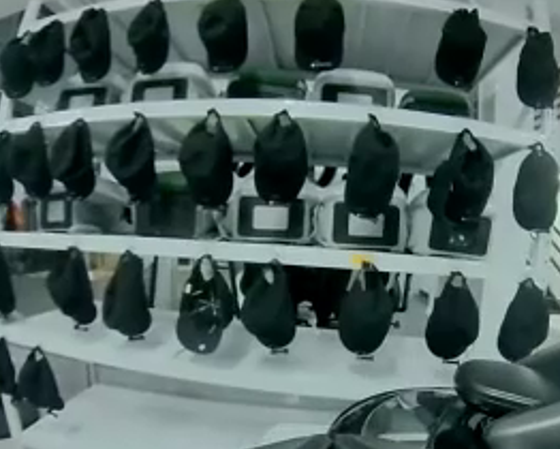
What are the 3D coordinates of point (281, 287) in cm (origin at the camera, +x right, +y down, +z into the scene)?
(0.1, 16.6, 84.4)

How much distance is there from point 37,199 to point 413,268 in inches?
51.57

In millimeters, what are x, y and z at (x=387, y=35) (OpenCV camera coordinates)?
(385, -733, 1127)

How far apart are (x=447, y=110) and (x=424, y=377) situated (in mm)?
988

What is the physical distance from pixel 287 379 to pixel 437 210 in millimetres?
663

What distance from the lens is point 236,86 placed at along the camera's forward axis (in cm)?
116.2

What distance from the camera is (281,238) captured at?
1116 millimetres

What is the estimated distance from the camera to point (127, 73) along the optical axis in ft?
4.06

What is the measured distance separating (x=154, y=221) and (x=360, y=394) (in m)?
0.90

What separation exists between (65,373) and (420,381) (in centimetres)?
186.5

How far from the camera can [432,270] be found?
84.5 centimetres

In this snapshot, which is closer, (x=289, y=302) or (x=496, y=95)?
(x=289, y=302)

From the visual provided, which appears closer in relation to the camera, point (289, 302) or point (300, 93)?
point (289, 302)

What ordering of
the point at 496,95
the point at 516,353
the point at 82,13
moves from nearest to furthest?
the point at 516,353
the point at 82,13
the point at 496,95

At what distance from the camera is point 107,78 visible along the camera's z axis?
3.945 ft

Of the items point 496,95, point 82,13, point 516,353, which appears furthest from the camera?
point 496,95

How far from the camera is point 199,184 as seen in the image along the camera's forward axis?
0.89 meters

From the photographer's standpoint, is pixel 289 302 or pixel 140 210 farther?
pixel 140 210

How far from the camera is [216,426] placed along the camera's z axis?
51.59 inches

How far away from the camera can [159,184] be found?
1132mm

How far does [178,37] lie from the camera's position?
47.96 inches

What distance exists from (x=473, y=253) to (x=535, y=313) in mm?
326

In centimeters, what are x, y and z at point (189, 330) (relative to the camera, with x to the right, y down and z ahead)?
(-27.2, 30.3, 91.2)
